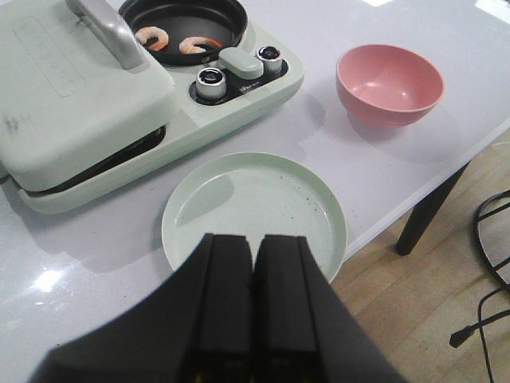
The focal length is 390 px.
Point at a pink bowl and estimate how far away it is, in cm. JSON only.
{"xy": [388, 87], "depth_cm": 55.0}
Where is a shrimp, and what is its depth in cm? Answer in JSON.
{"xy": [188, 45], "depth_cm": 49.4}
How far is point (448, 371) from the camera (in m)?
1.08
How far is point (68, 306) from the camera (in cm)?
35.1
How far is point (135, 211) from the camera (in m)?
0.41
